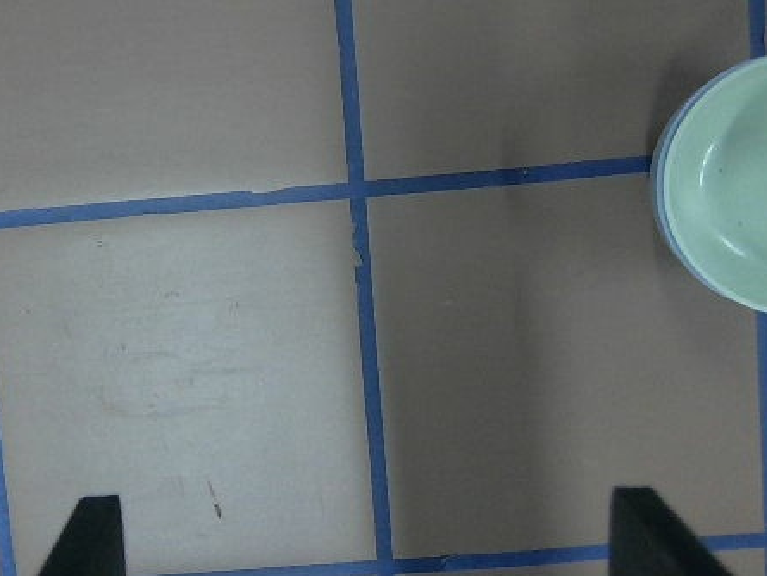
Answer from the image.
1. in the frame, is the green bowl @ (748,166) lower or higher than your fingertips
Higher
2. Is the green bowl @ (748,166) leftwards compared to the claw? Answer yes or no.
No
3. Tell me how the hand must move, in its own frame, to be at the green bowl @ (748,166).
0.247 metres to the right / 0.055 metres up / 0.315 metres forward
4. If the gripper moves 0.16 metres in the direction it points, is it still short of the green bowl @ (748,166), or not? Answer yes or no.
Yes
